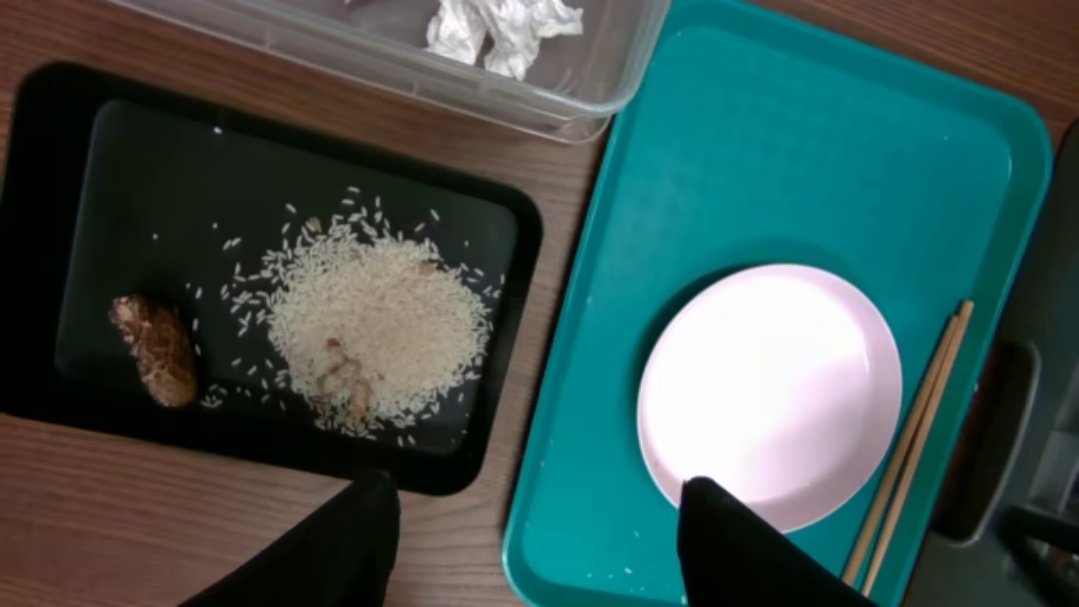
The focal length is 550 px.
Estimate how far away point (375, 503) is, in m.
0.08
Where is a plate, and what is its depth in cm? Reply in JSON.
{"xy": [769, 398], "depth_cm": 38.2}
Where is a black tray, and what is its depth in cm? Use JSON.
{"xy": [140, 162], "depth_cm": 31.0}
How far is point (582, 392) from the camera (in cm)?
36.6
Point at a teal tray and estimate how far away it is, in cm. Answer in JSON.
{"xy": [811, 152], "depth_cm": 36.3}
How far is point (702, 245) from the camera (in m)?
0.36
